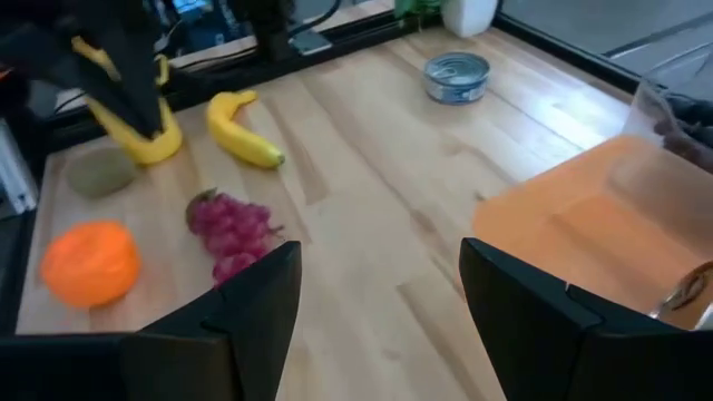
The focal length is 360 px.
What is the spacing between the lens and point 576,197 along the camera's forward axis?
349 mm

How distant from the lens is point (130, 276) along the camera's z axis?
32.9 centimetres

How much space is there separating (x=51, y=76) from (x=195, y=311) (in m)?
0.205

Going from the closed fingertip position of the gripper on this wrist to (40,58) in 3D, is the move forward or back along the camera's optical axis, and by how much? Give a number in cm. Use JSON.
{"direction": "forward", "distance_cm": 7.8}

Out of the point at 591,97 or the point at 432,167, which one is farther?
the point at 591,97

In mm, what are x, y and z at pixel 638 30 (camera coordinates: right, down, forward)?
(1777, -1036, 2240)

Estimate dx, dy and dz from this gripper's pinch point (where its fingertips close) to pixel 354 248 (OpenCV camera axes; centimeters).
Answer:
(-1.0, 3.1, 23.8)

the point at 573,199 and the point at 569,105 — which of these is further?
the point at 569,105

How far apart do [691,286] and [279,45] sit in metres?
0.553

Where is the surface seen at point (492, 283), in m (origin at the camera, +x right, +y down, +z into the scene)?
(0.034, 0.021, 0.089)

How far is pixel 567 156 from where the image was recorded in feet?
1.321

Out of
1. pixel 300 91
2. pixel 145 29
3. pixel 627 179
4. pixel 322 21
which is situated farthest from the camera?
pixel 322 21

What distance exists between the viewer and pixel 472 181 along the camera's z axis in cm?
39.2

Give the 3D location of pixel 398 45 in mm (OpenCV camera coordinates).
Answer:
(75, -259, 618)

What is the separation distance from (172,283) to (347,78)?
38.0 cm

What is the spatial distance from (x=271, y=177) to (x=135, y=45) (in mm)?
227

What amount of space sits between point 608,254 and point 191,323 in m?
0.359

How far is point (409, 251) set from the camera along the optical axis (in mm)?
339

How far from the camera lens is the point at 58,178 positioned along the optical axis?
46.4cm

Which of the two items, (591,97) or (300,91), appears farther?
(300,91)

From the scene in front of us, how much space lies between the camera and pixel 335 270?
0.333 m

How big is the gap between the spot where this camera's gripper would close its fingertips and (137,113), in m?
0.176

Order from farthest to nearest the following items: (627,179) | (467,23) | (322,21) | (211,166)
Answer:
(322,21), (467,23), (211,166), (627,179)

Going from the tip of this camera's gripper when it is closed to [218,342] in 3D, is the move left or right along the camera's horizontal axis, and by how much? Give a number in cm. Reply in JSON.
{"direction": "left", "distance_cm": 3.1}

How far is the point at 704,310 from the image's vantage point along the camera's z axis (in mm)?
215

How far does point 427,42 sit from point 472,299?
595mm

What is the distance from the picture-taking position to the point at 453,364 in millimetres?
268
